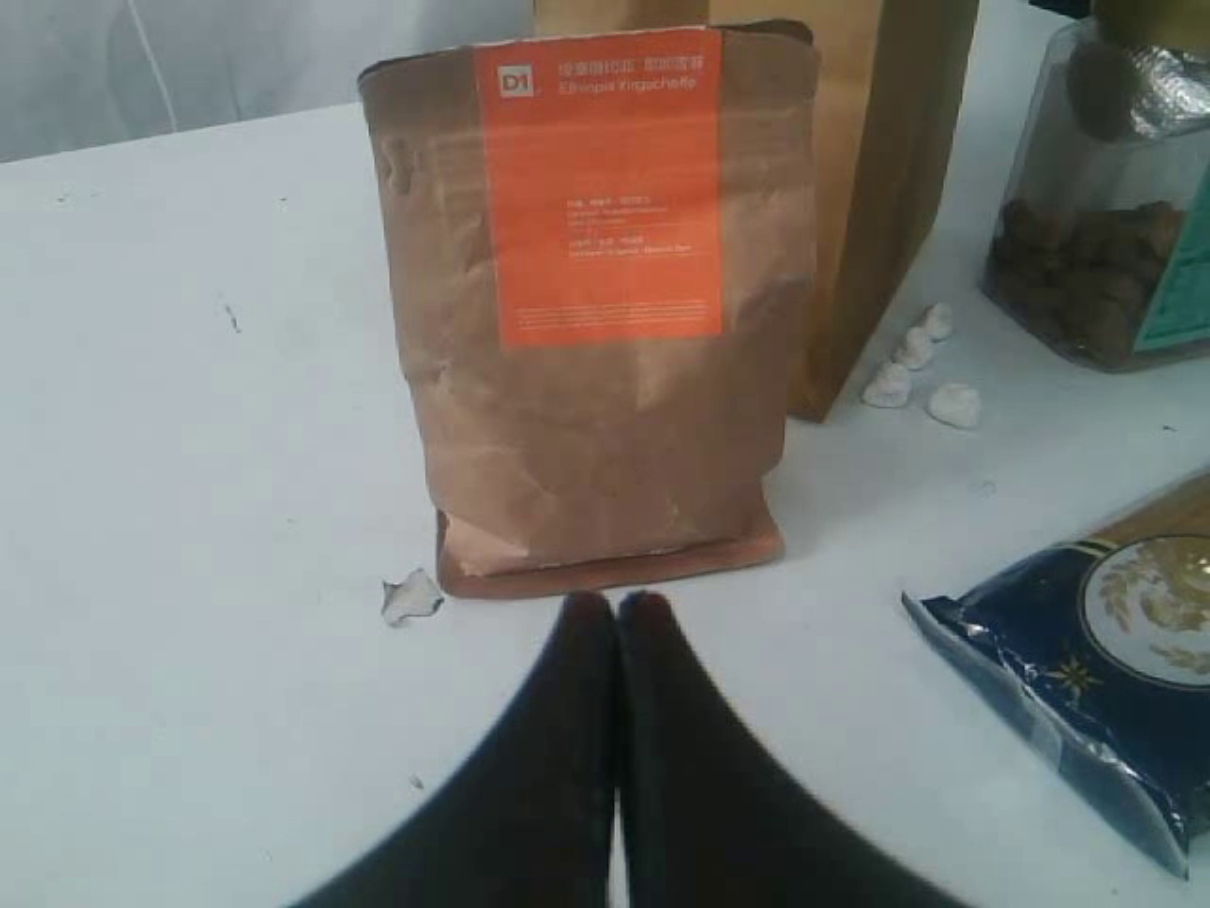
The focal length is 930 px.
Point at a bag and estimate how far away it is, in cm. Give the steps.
Location: (598, 209)
Edge pixels: (397, 333), (808, 286)
Span in pixels = sqrt((808 - 397)^2 + (333 - 286)^2) = 414 px
Physical span: about 12.4 cm
Distance from the camera = focal length * physical span / span in pixels = 930 * 12.4 / 414 = 27.9 cm
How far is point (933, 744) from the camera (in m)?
0.280
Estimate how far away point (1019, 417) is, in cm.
40.4
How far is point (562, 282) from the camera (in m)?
0.270
